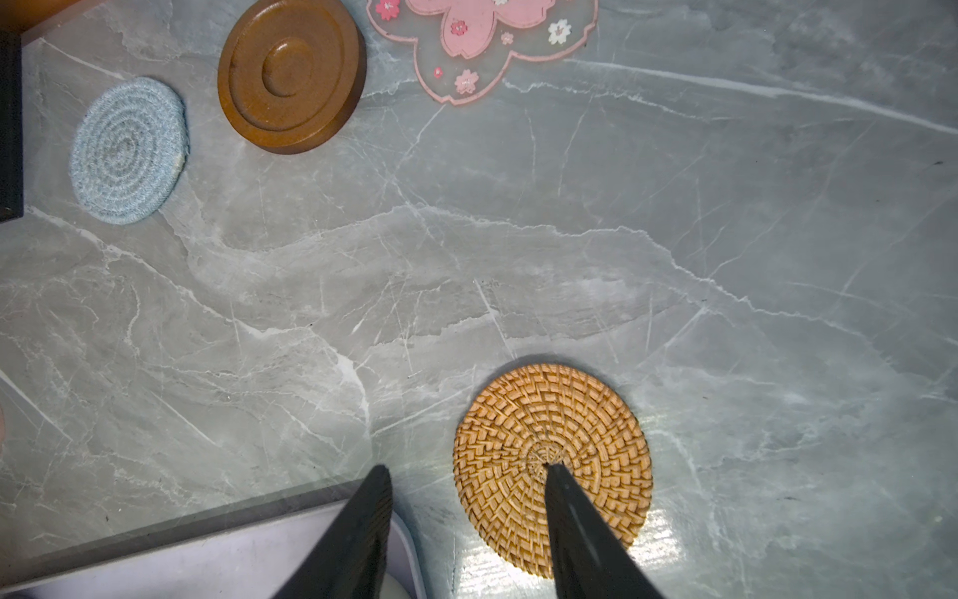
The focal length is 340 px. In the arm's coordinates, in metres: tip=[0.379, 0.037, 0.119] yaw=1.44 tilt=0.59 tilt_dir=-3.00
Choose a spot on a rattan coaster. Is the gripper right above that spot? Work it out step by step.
Rattan coaster: at (547, 415)
Going straight down, the gripper lands at: (502, 404)
Offset right in the image: about 0.025 m
Offset up in the image: about -0.005 m
Image right, in the arm's axes = (cos(yaw), sin(yaw)) = (cos(1.44), sin(1.44)) = (0.130, 0.991)
Image up, in the arm's axes = (-sin(yaw), cos(yaw)) = (-0.991, 0.130)
Move = offset right * image right + offset up * image up = 0.025 * (0.130, 0.991) + (-0.005) * (-0.991, 0.130) = (0.008, 0.024) m
Goal = tip + move = (0.379, 0.037) + (0.008, 0.024) = (0.387, 0.061) m
Distance to move = sqrt(0.008^2 + 0.024^2) = 0.025 m
Lined up (within 0.02 m)? 0.025 >= 0.02, so no
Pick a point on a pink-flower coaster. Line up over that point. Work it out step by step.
Pink-flower coaster: at (467, 36)
Going straight down, the gripper lands at: (502, 404)
Offset right in the image: about -0.022 m
Offset up in the image: about 0.220 m
Image right, in the arm's axes = (cos(yaw), sin(yaw)) = (cos(1.44), sin(1.44)) = (0.130, 0.991)
Image up, in the arm's axes = (-sin(yaw), cos(yaw)) = (-0.991, 0.130)
Move = offset right * image right + offset up * image up = -0.022 * (0.130, 0.991) + 0.220 * (-0.991, 0.130) = (-0.221, 0.007) m
Goal = tip + move = (0.379, 0.037) + (-0.221, 0.007) = (0.158, 0.044) m
Distance to move = sqrt((-0.221)^2 + 0.007^2) = 0.221 m
Lined up to begin with (within 0.02 m)? 0.221 >= 0.02, so no
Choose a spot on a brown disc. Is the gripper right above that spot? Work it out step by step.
Brown disc: at (291, 80)
Going straight down, the gripper lands at: (502, 404)
Offset right in the image: about -0.148 m
Offset up in the image: about 0.203 m
Image right, in the arm's axes = (cos(yaw), sin(yaw)) = (cos(1.44), sin(1.44)) = (0.130, 0.991)
Image up, in the arm's axes = (-sin(yaw), cos(yaw)) = (-0.991, 0.130)
Move = offset right * image right + offset up * image up = -0.148 * (0.130, 0.991) + 0.203 * (-0.991, 0.130) = (-0.220, -0.120) m
Goal = tip + move = (0.379, 0.037) + (-0.220, -0.120) = (0.159, -0.083) m
Distance to move = sqrt((-0.220)^2 + (-0.120)^2) = 0.251 m
Lined up (within 0.02 m)? 0.251 >= 0.02, so no
